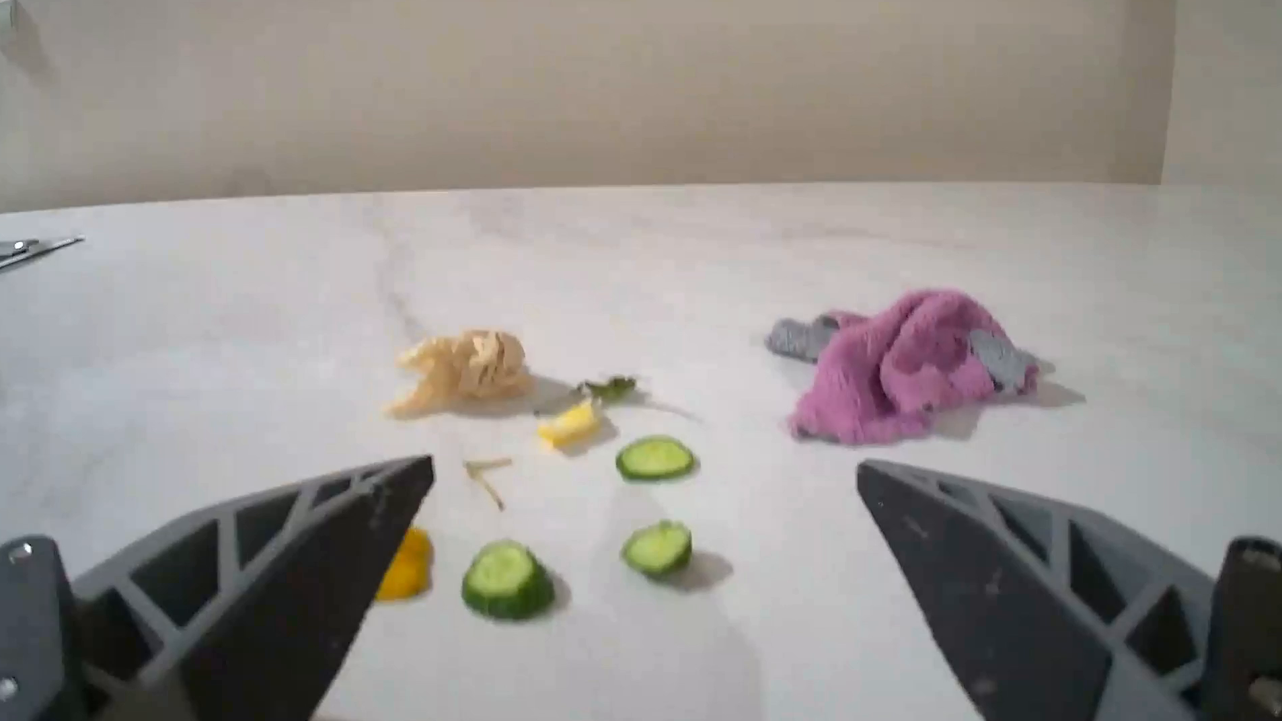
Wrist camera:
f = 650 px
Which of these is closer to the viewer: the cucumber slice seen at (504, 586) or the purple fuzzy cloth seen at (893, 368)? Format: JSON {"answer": "cucumber slice"}
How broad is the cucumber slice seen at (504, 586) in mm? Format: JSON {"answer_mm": 24}
